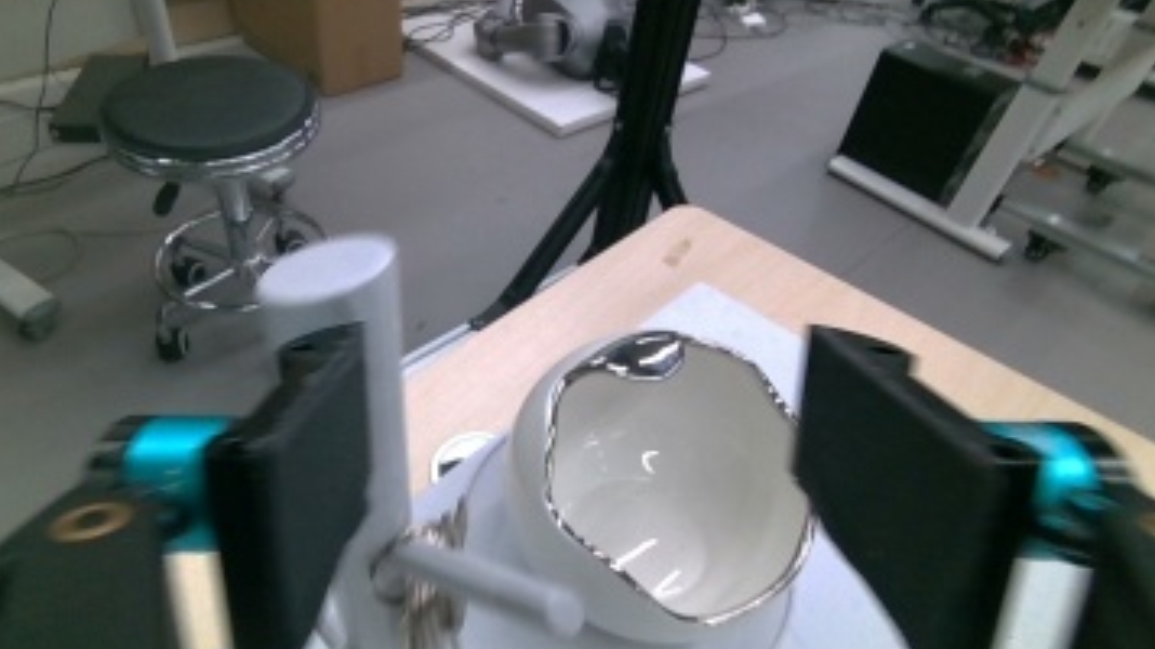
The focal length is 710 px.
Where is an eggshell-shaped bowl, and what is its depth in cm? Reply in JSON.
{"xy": [656, 501], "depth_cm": 33.9}
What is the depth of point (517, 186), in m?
1.794
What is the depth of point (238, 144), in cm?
98.8
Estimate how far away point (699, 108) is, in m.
2.186
